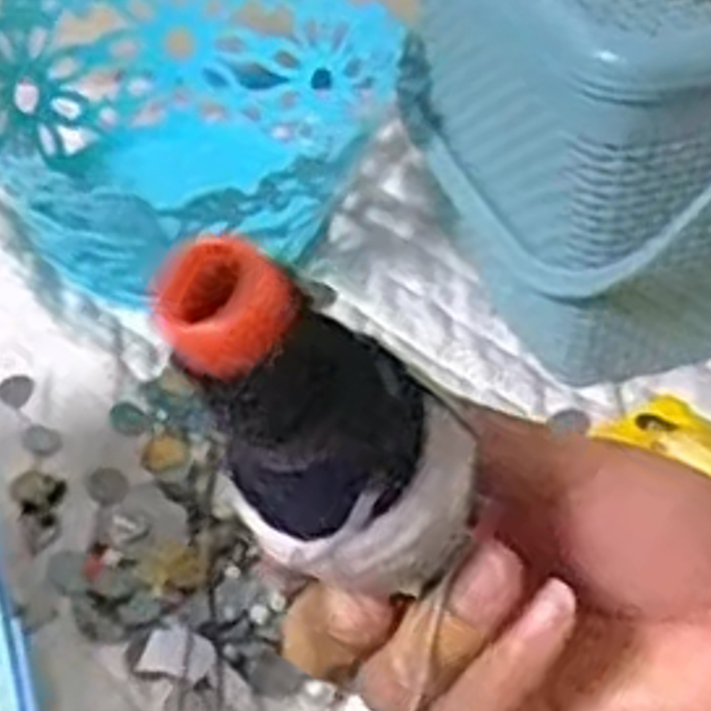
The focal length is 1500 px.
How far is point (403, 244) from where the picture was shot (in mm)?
835

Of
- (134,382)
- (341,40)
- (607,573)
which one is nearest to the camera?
(607,573)

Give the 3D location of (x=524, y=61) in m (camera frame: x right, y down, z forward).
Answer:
(0.074, -0.130, 0.671)

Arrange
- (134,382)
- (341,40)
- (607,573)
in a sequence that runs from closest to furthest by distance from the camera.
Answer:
(607,573) → (134,382) → (341,40)

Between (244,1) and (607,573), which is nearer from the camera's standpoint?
(607,573)

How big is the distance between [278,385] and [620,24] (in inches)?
15.31

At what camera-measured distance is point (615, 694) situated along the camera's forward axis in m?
0.345

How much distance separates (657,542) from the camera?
0.346 meters

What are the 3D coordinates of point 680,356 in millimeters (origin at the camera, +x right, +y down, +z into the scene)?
(159, 0, 760)

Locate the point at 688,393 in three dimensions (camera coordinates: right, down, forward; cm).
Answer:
(16.0, 1.8, 74.9)

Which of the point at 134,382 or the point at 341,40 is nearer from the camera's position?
the point at 134,382

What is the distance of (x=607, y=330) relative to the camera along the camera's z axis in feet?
2.403

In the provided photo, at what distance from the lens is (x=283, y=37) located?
0.845 m

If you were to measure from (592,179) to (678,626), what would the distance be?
0.339m

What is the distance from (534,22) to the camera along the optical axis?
65.5 cm

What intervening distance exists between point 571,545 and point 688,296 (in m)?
0.409

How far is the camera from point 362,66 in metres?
0.827

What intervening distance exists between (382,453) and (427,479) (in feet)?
0.042

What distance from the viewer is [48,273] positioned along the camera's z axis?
78.7 cm

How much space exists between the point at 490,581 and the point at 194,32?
624 millimetres

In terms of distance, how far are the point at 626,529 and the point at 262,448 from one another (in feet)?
0.352

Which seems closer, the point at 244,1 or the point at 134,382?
the point at 134,382

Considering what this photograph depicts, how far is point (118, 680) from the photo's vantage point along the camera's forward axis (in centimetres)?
61.7
